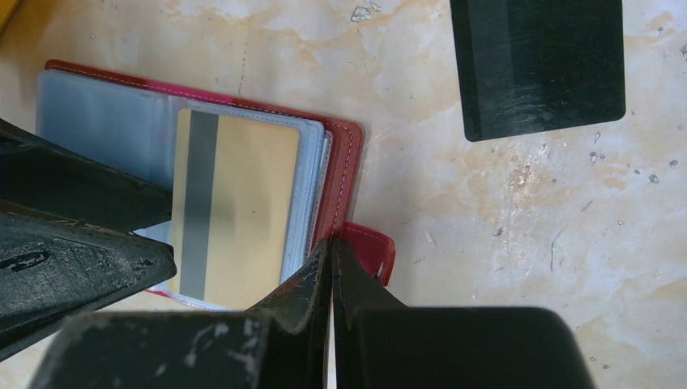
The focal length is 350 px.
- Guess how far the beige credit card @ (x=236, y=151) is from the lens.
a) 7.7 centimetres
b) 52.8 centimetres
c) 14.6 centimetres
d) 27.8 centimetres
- c
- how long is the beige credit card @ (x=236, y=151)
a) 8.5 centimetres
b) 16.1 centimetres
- a
